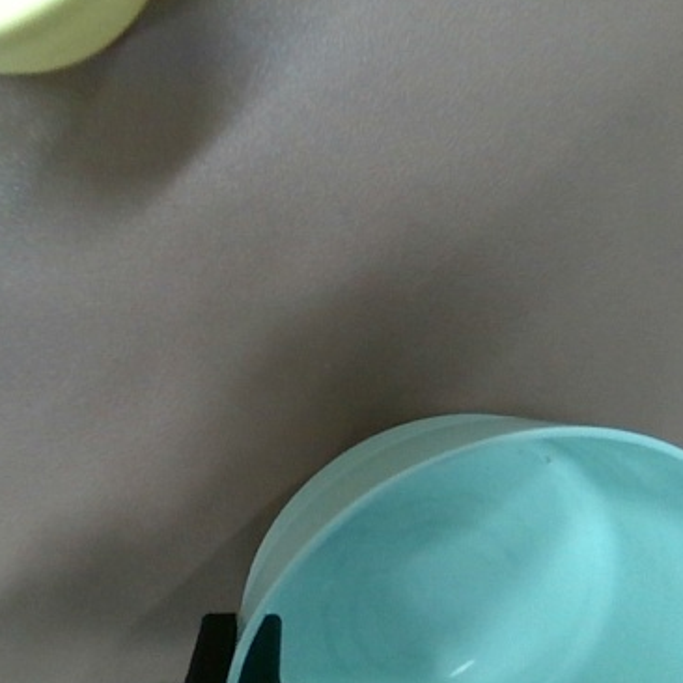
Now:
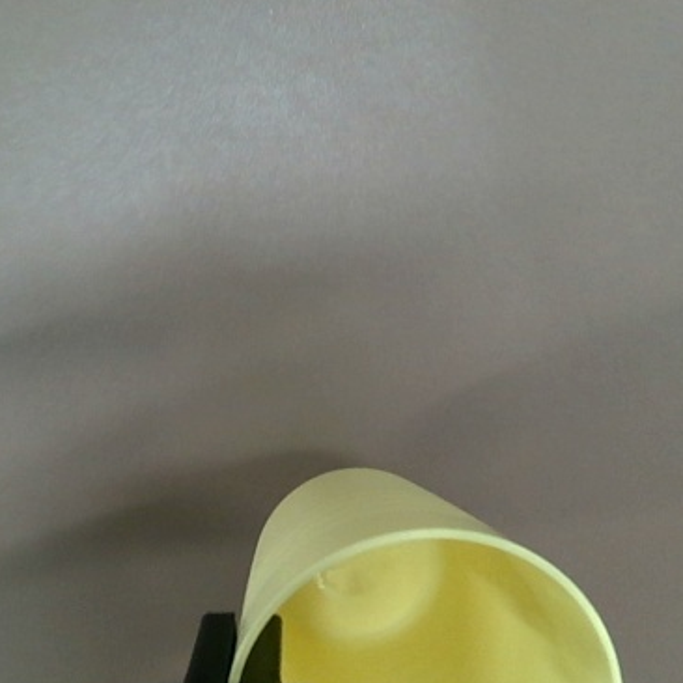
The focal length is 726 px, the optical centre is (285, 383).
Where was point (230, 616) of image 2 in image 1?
on the gripper
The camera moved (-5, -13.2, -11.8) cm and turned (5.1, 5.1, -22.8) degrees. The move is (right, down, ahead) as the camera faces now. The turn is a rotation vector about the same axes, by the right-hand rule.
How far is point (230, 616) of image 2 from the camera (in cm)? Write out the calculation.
Match in image 1: it moves with the camera, so can't triangulate
Estimated depth ≈ 16.0 cm
